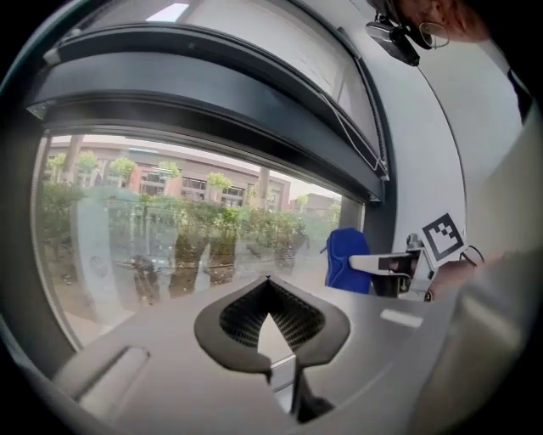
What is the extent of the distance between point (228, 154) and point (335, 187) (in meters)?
0.268

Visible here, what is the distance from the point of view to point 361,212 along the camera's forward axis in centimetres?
43.3

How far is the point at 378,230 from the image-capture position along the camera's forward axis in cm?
38.2

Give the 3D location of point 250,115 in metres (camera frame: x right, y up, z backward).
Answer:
(-0.021, 0.108, -0.116)

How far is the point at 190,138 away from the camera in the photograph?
0.478 ft

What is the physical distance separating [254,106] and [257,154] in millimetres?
80

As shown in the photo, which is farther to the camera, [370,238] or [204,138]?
[370,238]

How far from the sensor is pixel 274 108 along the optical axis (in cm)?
12.9

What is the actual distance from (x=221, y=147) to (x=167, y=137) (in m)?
0.081

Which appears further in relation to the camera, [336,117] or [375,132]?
[375,132]

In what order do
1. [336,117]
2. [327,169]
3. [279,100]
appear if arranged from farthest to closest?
[327,169] > [336,117] > [279,100]

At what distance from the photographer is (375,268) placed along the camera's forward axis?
0.161 metres

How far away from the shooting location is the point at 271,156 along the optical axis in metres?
0.200

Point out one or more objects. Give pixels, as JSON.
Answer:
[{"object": "white wall", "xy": [424, 169]}, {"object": "window glass", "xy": [169, 238]}, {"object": "dark blind housing", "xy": [212, 111]}]

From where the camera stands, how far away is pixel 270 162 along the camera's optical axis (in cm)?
22.0

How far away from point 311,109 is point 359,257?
253mm

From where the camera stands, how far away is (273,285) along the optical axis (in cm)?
9.5

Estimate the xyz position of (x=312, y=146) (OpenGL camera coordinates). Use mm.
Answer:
(61, 100, -166)
